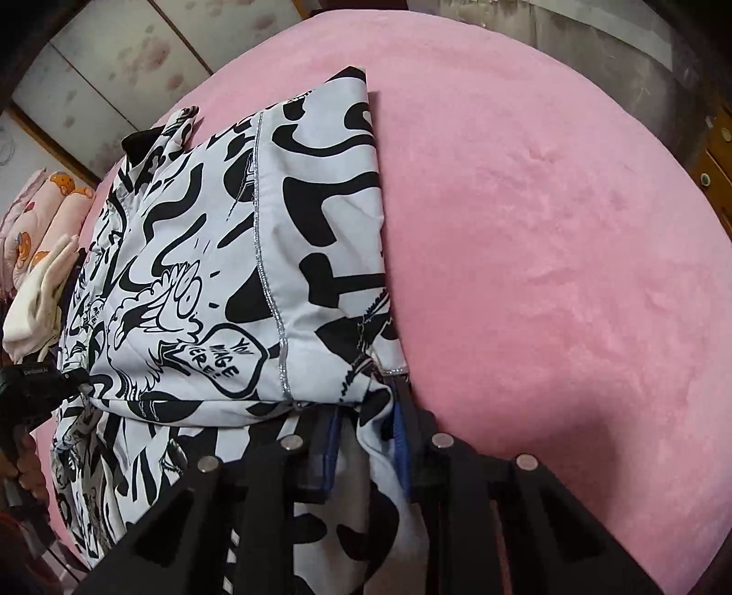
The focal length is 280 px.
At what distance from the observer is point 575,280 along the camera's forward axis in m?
0.098

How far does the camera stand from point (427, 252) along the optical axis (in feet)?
0.411

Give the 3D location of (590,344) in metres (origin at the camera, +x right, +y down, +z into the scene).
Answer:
(0.091, 0.012, 0.087)

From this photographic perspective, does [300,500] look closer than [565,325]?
Yes

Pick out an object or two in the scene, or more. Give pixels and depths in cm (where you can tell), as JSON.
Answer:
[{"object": "jacket", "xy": [205, 229], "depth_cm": 15.4}, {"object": "wooden cabinet", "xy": [714, 156]}]

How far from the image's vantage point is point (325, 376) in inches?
3.98

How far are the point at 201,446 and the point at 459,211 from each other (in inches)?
7.01

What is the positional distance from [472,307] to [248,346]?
9.8 centimetres

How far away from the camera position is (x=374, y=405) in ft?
0.319

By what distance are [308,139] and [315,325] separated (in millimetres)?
123

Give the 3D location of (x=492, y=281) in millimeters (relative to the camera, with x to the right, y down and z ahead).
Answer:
(53, -14, 111)

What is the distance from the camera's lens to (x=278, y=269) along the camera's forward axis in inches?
4.66

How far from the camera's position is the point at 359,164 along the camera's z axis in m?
0.141

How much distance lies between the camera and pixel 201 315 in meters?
0.130

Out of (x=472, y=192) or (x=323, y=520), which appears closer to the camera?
(x=323, y=520)

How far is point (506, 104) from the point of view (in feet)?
0.459
